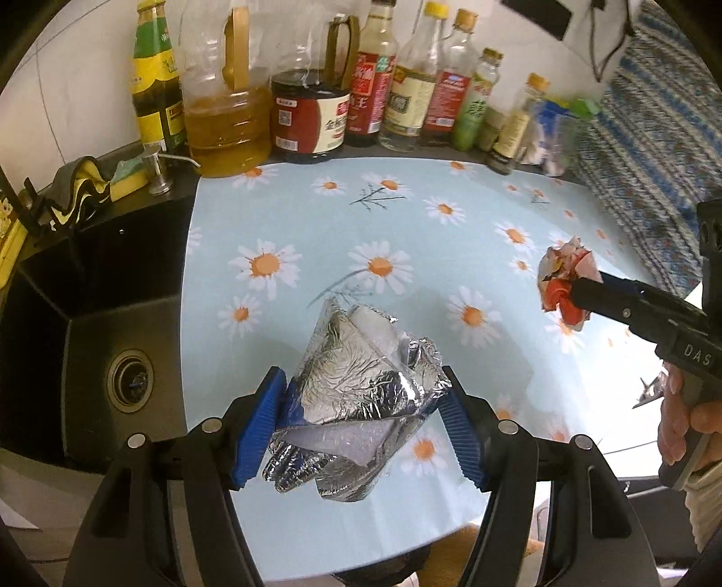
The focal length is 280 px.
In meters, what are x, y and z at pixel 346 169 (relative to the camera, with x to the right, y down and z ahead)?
(-0.021, -0.173, 0.337)

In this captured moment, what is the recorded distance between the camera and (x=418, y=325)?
0.772ft

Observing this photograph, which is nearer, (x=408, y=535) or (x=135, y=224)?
(x=408, y=535)

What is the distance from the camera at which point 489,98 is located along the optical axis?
0.36m

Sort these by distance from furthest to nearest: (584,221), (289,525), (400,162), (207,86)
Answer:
(584,221) > (400,162) > (207,86) > (289,525)

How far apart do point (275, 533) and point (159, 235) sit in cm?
37.1

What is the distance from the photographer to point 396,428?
0.298 feet

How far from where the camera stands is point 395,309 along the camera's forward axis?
0.24 m

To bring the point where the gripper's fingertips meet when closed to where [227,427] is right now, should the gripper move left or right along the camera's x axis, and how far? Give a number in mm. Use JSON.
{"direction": "left", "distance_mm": 41}

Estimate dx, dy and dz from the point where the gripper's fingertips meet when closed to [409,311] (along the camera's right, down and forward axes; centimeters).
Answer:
(4.1, -2.6, 11.1)

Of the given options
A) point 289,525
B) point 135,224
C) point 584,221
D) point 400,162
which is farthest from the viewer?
point 584,221

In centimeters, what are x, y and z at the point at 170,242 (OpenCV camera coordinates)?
(-26.8, -8.3, 31.7)

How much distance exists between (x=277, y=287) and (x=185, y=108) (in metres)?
0.25

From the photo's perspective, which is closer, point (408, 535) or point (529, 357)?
point (408, 535)

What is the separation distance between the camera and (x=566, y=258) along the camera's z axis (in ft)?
0.48

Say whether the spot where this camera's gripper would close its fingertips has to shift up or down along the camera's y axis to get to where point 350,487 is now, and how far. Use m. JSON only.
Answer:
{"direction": "down", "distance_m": 0.042}

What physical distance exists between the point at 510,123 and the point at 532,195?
13.6 centimetres

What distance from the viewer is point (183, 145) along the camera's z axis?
277 millimetres

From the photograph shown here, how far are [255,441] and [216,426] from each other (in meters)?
0.01

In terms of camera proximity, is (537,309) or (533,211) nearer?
(537,309)

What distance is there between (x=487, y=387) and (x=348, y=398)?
17.0 centimetres

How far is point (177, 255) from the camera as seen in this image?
0.34 m

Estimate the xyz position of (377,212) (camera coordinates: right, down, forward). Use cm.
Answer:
(1.7, -10.0, 30.0)

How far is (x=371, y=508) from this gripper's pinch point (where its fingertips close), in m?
0.11

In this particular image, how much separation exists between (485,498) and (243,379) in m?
0.21

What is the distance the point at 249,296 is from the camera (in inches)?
8.81

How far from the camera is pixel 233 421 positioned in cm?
7.5
